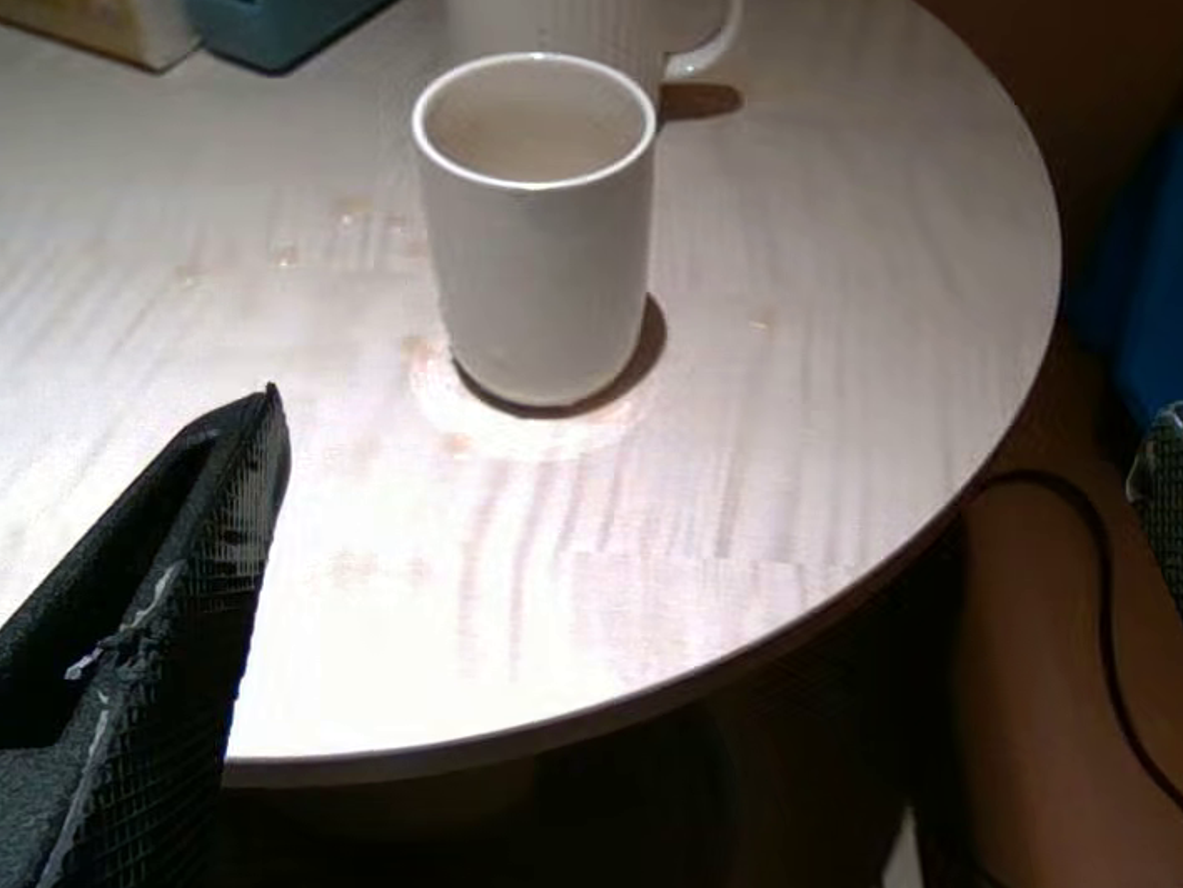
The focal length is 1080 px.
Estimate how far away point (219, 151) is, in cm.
48.7
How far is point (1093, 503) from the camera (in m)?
0.76
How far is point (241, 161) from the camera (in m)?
0.48
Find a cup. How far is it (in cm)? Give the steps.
Position in the image: (533, 121)
Edge pixels: (534, 54), (534, 404)
Size in the image = 404 - 54 = 350 px
Actual size ≈ 11.4 cm
Depth = focal length × actual size / size in the image = 1080 × 11.4 / 350 = 35.2 cm
